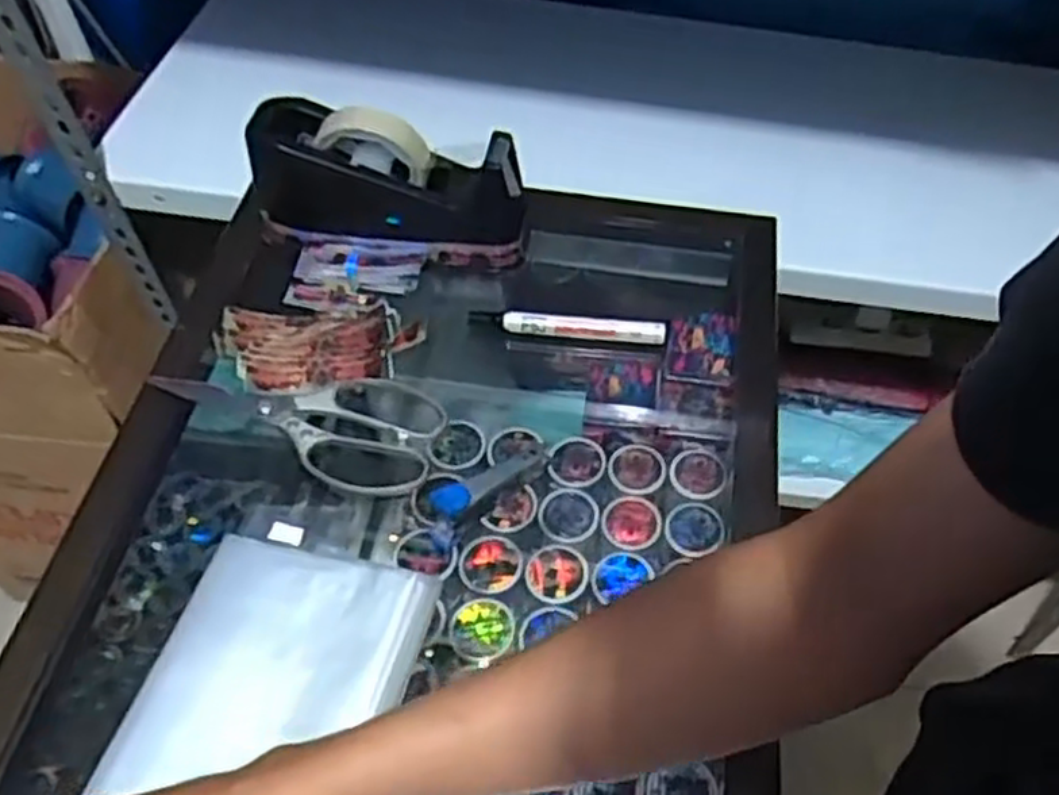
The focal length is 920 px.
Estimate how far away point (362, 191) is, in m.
0.66
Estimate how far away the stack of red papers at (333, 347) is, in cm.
66.1
